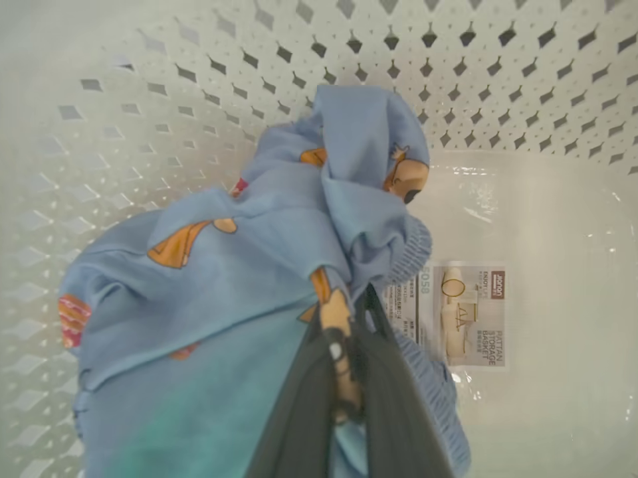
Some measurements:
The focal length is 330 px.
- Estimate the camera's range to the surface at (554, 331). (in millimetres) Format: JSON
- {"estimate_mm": 158}
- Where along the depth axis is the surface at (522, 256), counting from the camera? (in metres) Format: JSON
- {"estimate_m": 0.16}
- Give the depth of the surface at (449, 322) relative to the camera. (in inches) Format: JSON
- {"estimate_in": 7}
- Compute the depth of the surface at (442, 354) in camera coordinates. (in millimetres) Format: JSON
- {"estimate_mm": 174}
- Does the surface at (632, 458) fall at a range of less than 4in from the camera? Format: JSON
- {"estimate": false}
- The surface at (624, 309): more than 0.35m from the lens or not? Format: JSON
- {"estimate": false}
